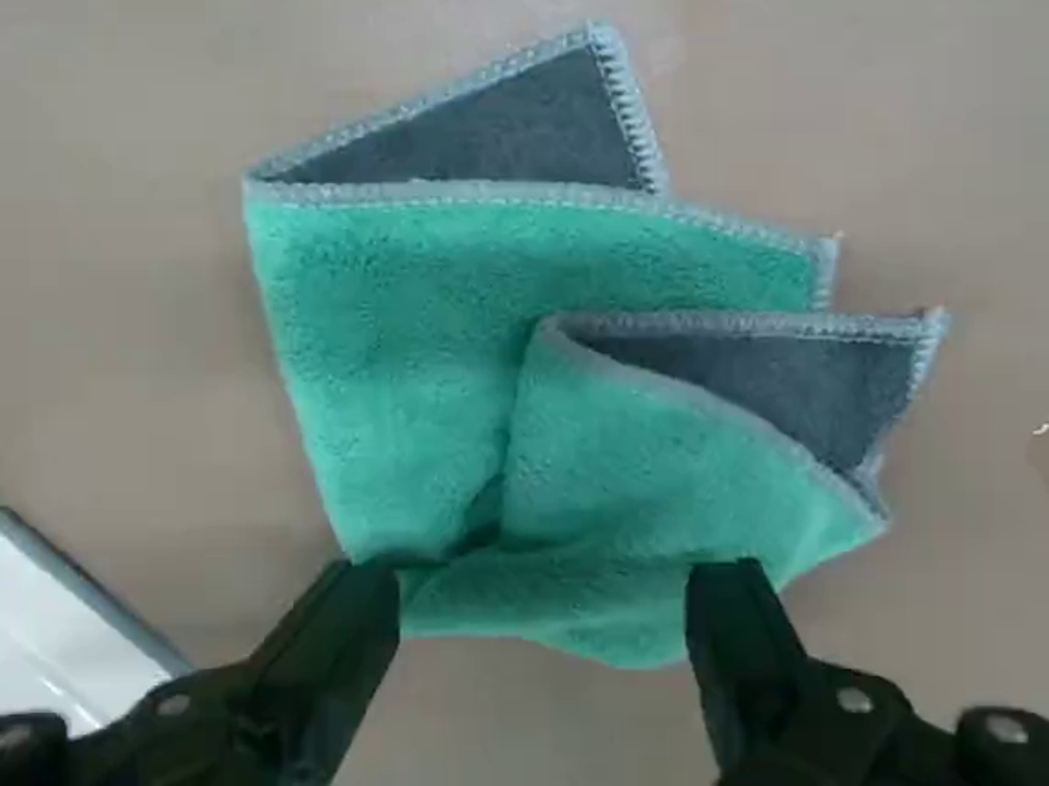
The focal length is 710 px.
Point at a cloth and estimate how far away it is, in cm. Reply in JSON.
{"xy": [573, 383], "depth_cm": 15.9}
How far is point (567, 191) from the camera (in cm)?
16.1
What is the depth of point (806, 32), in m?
0.160
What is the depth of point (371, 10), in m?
0.157
